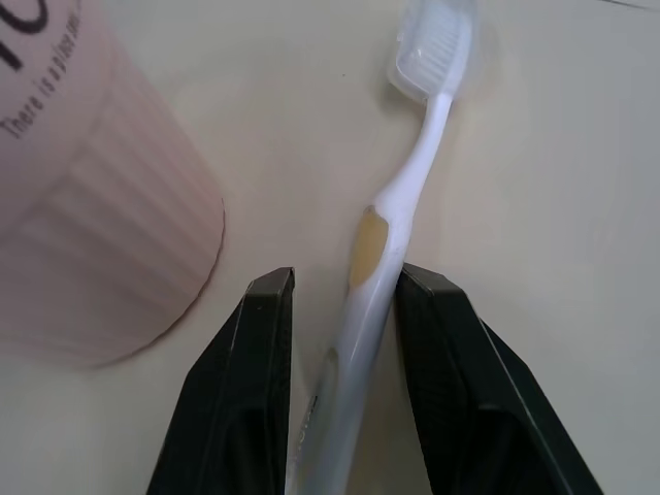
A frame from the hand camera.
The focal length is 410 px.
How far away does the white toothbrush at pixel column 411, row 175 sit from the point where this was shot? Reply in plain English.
Looks like 11.3cm.
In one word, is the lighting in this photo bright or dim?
Dim
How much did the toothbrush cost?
Can't tell from the photo.
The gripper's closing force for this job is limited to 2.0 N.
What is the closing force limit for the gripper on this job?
The closing force limit is 2.0 N.
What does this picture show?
A white toothbrush with a clear cover over its head lies on a pale surface between two black gripper fingers, next to a pink ridged cup with dark lettering.
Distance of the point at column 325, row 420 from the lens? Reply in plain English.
Somewhere near 8.1cm.
